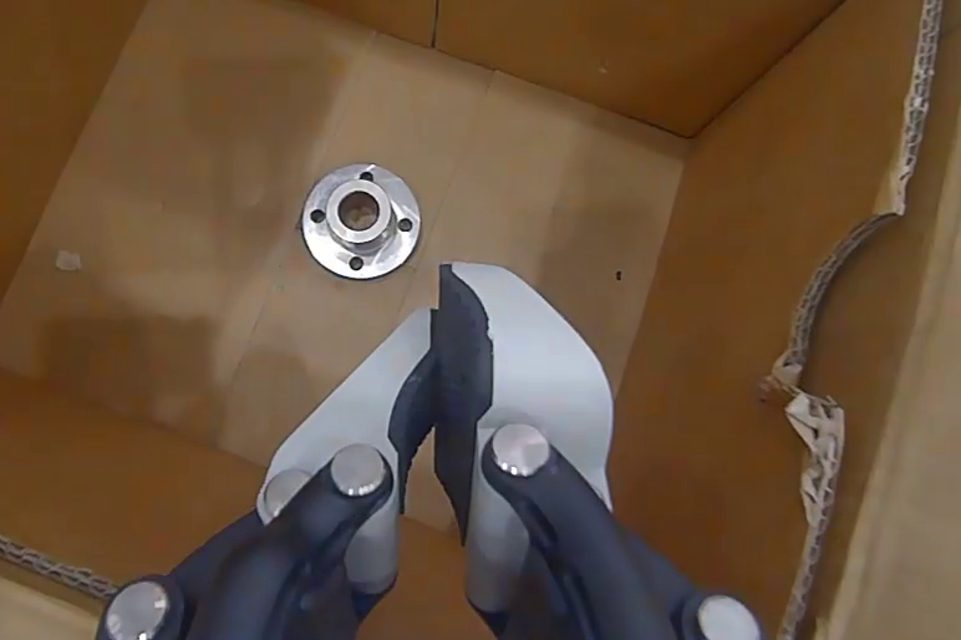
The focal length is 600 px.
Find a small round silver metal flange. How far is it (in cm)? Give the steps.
Location: (359, 222)
Opposite edges: (303, 236), (419, 207)
Size in pixels = √((419 − 303)² + (236 − 207)²) = 120 px
Physical size ≈ 5.6 cm
Distance = focal length × physical size ÷ size in pixels = 600 × 5.6 ÷ 120 = 28.0 cm
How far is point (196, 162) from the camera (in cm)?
29.0
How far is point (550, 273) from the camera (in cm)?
29.3
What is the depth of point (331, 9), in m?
0.30
